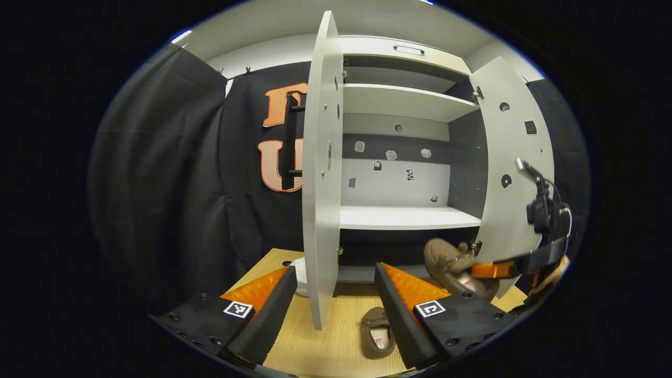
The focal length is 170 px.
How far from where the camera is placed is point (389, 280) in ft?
0.355

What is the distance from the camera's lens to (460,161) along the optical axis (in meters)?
0.495

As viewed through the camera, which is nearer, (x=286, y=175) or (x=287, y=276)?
(x=287, y=276)

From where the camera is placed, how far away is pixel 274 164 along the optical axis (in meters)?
0.976

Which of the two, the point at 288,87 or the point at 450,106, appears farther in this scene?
the point at 288,87

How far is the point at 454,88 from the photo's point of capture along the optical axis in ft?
1.390

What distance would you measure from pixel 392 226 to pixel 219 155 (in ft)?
3.940

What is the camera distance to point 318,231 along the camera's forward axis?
0.574ft

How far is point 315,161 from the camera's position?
153 mm

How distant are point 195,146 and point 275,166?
59.6 cm

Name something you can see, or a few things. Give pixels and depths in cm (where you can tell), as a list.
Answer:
- white tub (302, 273)
- white shelf (409, 217): 45.5 cm
- wooden floor (325, 346)

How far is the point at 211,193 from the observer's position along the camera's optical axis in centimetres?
88.2

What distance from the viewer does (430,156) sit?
0.602 meters

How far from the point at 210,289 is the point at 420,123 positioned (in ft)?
5.162

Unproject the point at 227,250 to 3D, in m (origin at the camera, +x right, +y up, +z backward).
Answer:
(-0.731, -0.450, -0.909)

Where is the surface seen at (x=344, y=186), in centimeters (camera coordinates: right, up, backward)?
(3.8, 2.2, -63.0)

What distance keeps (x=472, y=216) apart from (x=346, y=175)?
19.09 inches

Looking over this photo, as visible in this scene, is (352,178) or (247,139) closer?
(352,178)
